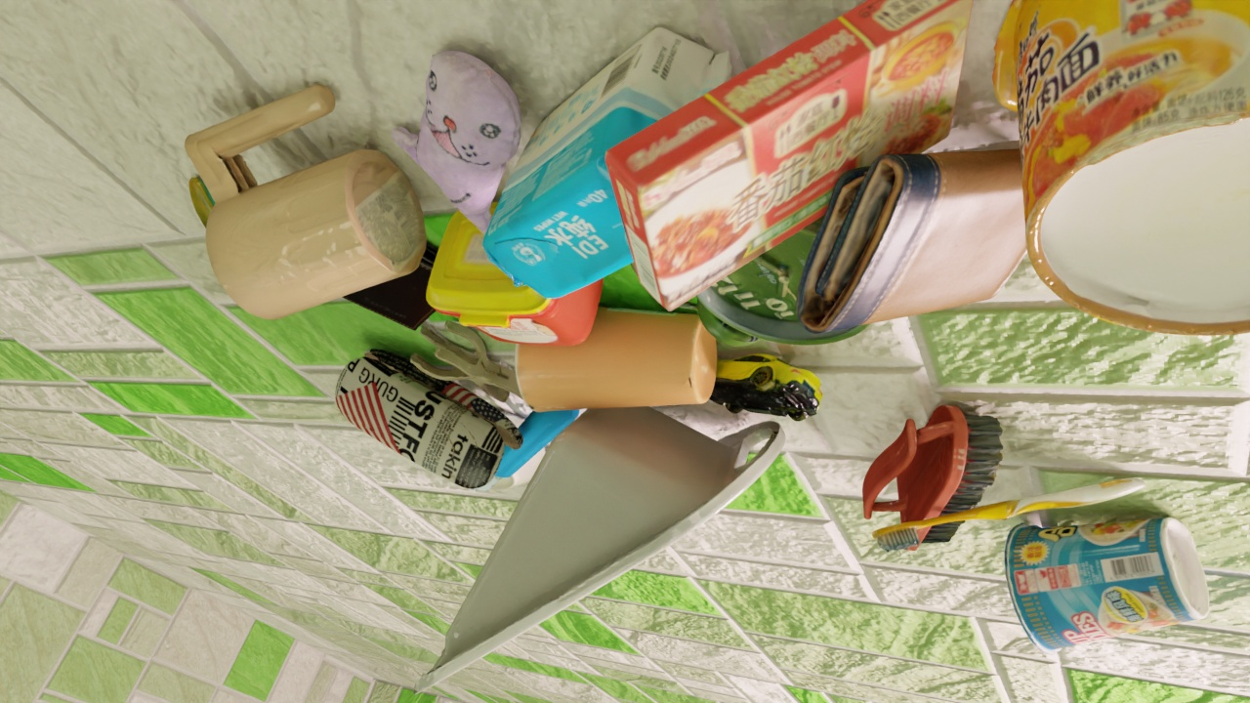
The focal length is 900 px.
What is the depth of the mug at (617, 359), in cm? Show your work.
Edge pixels: (515, 362), (717, 354)
Real span across the view ≈ 13.8 cm
Apparent span = √((717 − 515)² + (362 − 354)²) = 202 px
Distance from the camera = focal length × real span / apparent span = 900 × 13.8 / 202 = 61.5 cm
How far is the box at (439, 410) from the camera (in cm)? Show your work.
Edge pixels: (343, 368), (501, 460)
Real span across the view ≈ 15.9 cm
Apparent span = √((501 − 343)² + (460 − 368)²) = 183 px
Distance from the camera = focal length × real span / apparent span = 900 × 15.9 / 183 = 78.2 cm
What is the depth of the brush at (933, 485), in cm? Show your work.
Edge pixels: (989, 416), (884, 548)
Real span across the view ≈ 11.8 cm
Apparent span = √((989 − 884)² + (548 − 416)²) = 169 px
Distance from the camera = focal length × real span / apparent span = 900 × 11.8 / 169 = 62.8 cm
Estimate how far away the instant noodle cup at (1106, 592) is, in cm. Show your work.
Edge pixels: (1007, 580), (1206, 580)
Real span across the view ≈ 14.5 cm
Apparent span = 1206 − 1007 = 199 px
Distance from the camera = focal length × real span / apparent span = 900 × 14.5 / 199 = 65.6 cm
